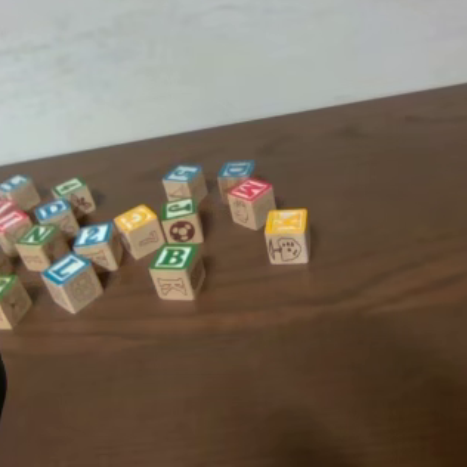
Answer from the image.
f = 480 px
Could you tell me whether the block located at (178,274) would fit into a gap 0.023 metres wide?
No.
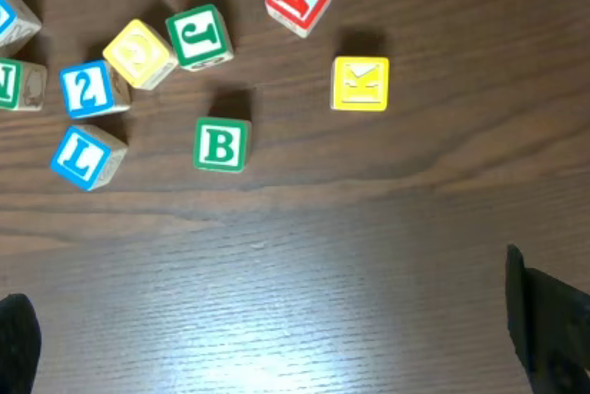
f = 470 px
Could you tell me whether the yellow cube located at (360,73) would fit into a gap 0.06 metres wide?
Yes.
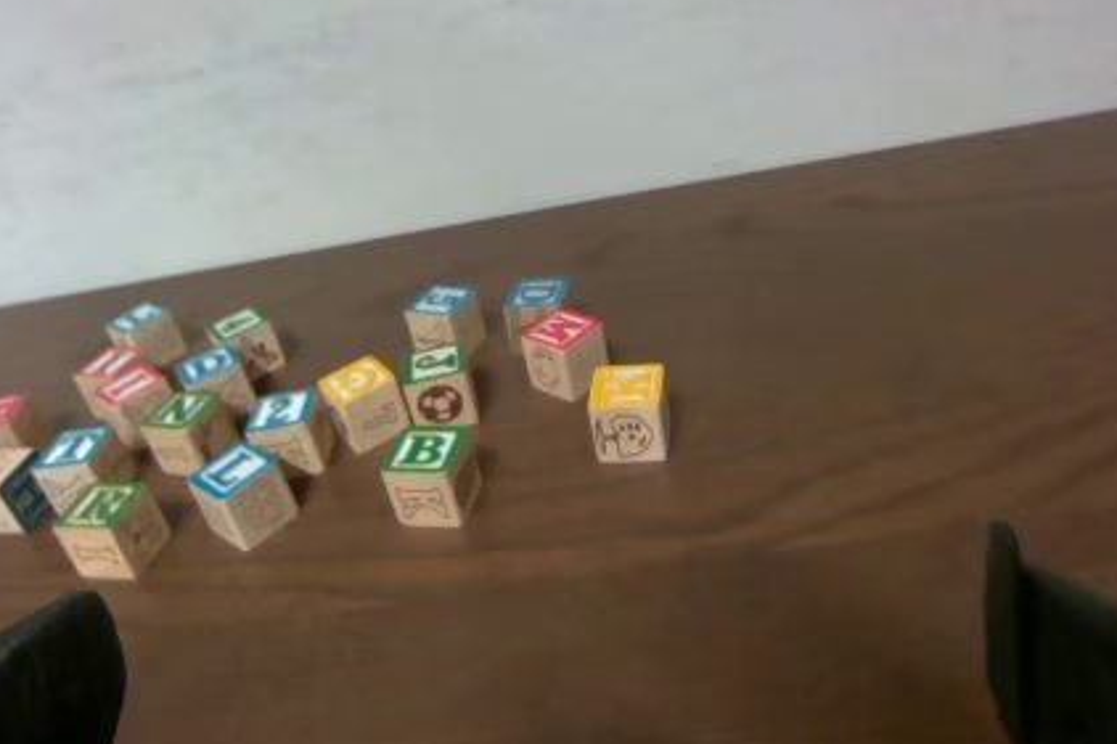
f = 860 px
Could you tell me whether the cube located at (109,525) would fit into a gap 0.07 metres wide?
Yes.
